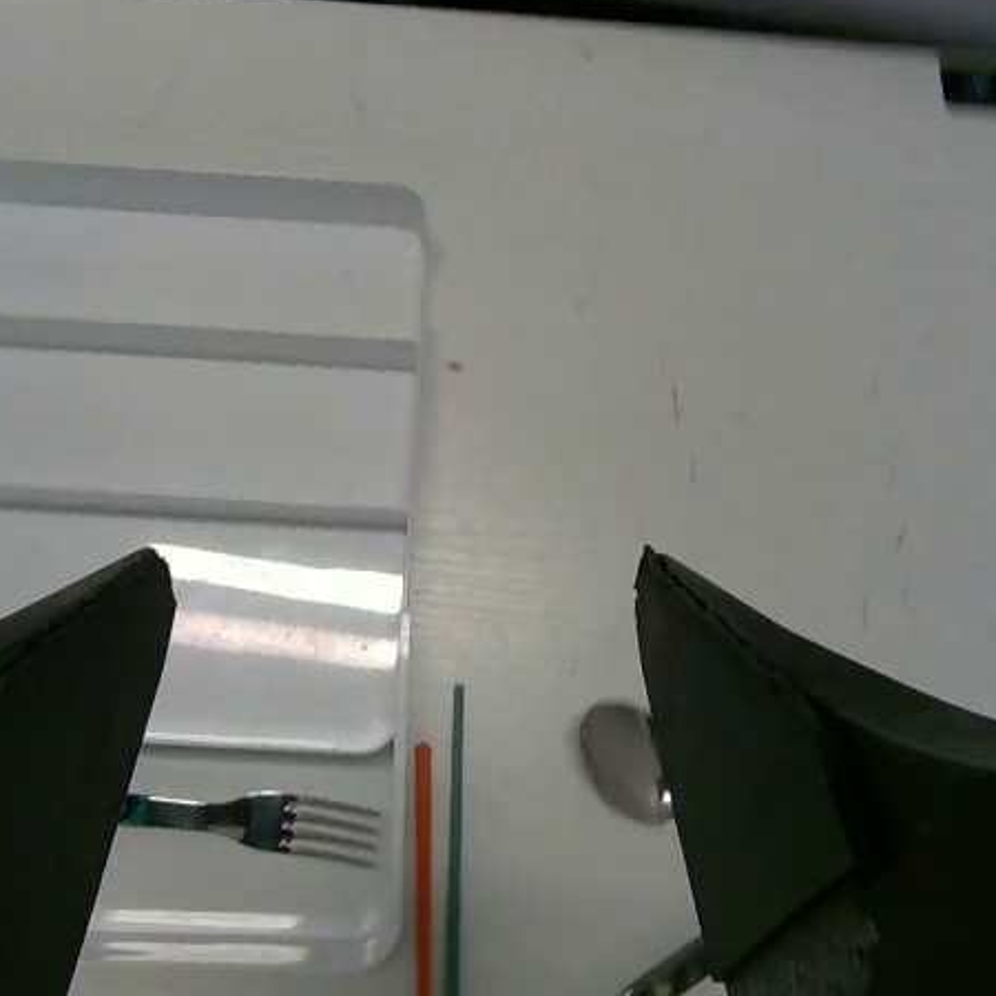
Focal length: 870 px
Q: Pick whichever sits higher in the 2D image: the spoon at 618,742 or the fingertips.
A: the fingertips
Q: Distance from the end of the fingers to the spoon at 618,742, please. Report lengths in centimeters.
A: 26.7
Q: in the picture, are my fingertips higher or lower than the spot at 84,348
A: lower
